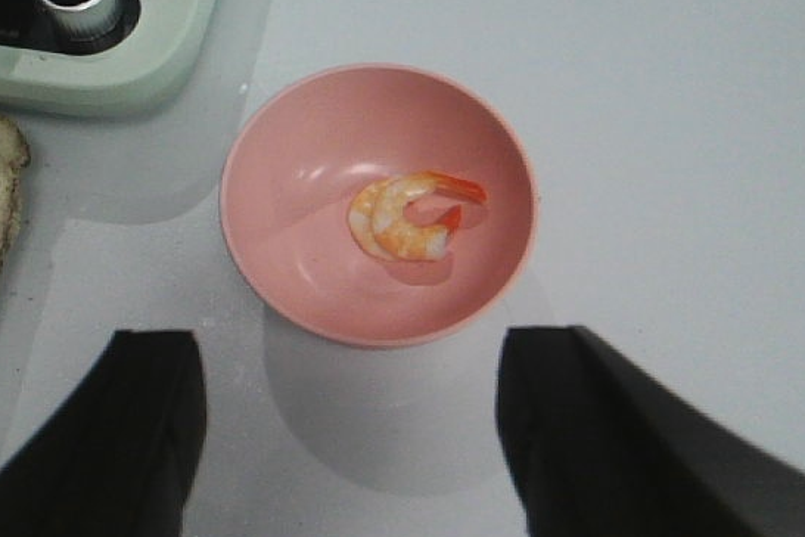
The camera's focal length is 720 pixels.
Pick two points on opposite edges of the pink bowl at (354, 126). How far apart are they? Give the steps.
Real size ~ 13.3 cm
Edge pixels: (221, 205), (535, 205)
Size in pixels = 535 - 221 = 314 px
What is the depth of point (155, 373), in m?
0.10
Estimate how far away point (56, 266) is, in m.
0.36
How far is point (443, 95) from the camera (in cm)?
33.8
